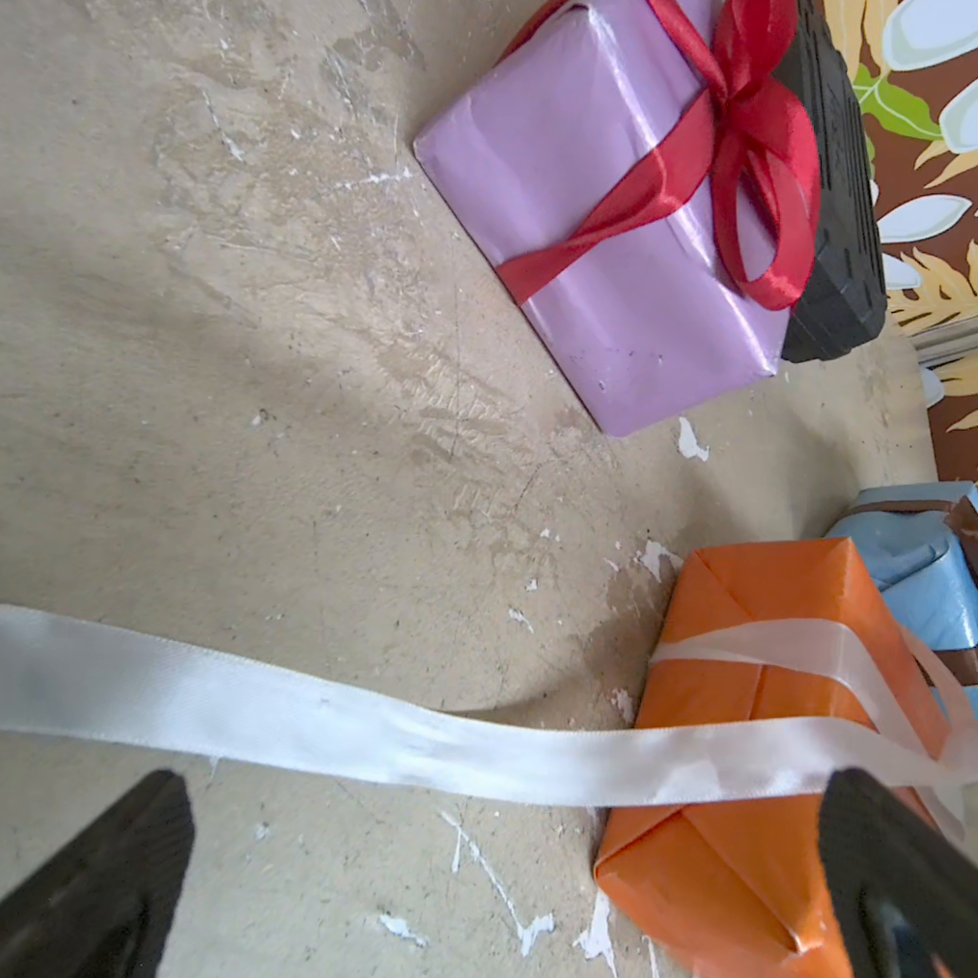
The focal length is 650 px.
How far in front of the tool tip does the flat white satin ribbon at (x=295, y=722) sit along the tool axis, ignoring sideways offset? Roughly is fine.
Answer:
approximately 5 centimetres
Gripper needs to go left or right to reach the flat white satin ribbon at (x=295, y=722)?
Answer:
left
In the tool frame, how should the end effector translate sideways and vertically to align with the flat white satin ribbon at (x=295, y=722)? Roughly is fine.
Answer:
6 centimetres left, 4 centimetres down
